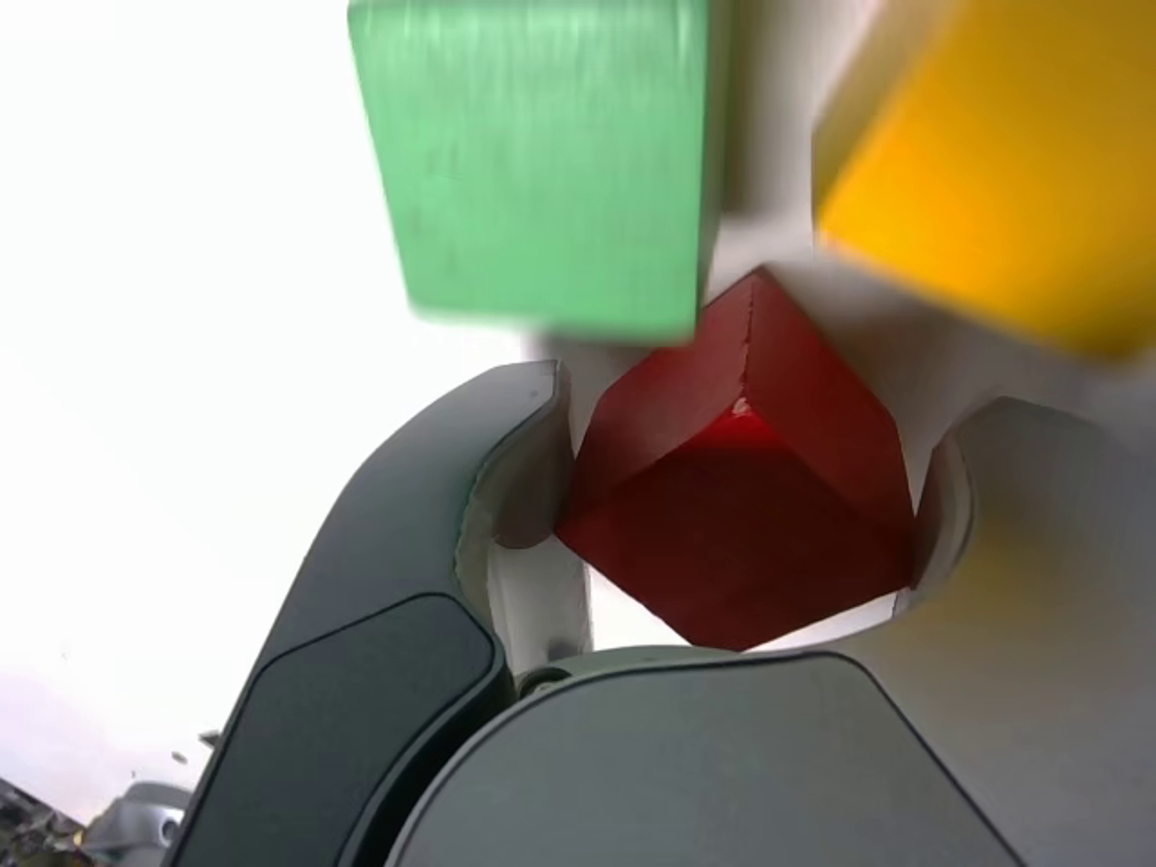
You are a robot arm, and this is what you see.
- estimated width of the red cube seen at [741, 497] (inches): 2.1
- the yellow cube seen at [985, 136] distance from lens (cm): 6.7
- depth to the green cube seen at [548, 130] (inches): 3.2
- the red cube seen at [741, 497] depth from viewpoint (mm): 99
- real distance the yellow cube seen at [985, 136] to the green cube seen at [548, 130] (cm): 4.5
